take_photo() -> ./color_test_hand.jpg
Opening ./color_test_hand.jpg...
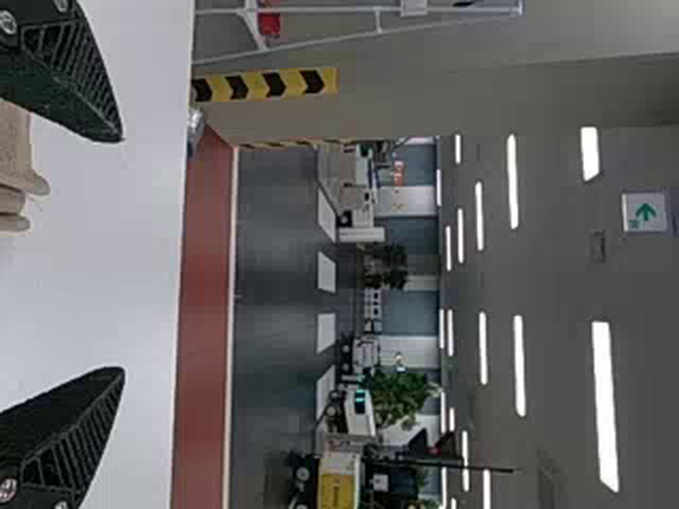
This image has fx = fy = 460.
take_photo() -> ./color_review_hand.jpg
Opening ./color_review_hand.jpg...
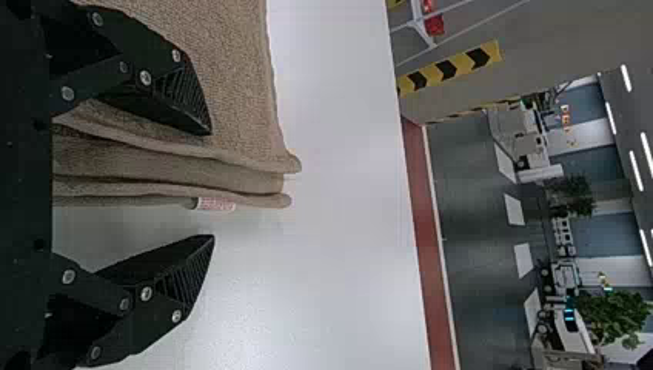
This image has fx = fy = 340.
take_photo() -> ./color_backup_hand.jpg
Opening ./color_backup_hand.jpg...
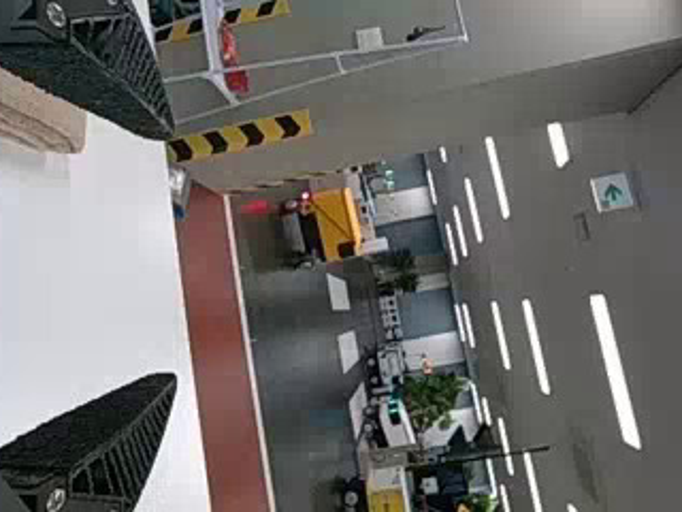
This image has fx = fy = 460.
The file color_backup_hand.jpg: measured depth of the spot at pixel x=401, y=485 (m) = 4.83
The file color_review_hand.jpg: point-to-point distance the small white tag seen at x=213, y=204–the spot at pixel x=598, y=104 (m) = 14.63
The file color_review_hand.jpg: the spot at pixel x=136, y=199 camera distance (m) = 0.18
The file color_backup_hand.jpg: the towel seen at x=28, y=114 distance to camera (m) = 0.38
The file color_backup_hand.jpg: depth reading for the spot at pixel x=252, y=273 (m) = 3.72
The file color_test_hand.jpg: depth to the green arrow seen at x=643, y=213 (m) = 2.82
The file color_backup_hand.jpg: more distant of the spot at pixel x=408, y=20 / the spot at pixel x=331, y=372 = spot at pixel x=331, y=372
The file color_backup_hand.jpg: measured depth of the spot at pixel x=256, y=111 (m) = 2.30
